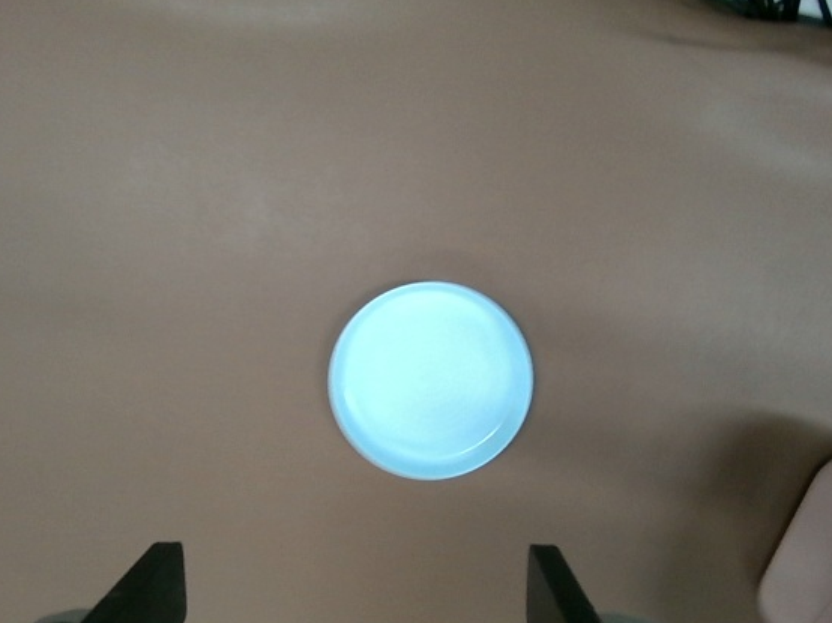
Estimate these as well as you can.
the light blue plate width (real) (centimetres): 18.8
